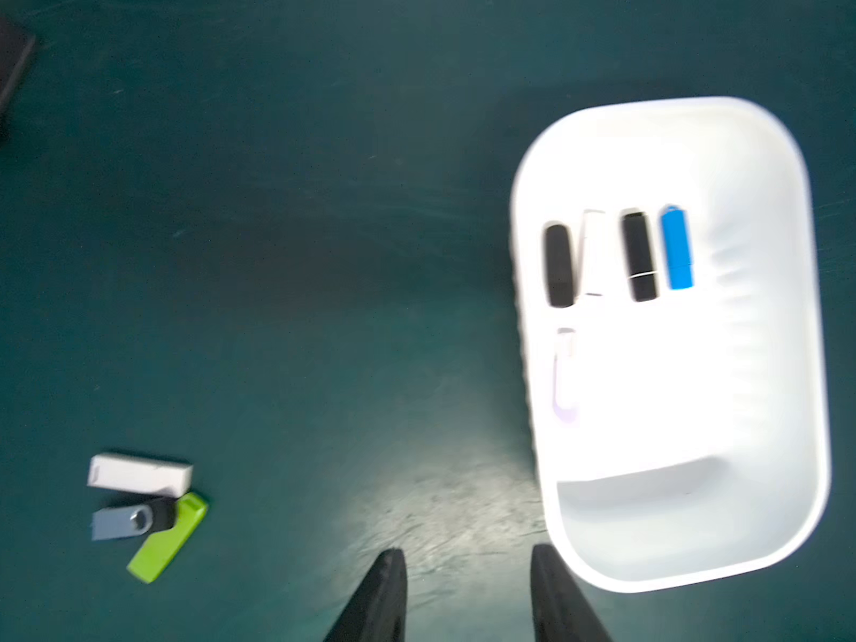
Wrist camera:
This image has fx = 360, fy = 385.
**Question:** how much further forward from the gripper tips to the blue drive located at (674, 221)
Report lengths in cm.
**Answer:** 19.3

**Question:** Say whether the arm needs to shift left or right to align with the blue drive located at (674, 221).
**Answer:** right

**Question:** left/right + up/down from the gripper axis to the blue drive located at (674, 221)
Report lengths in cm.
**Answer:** 14.1 right, 4.1 up

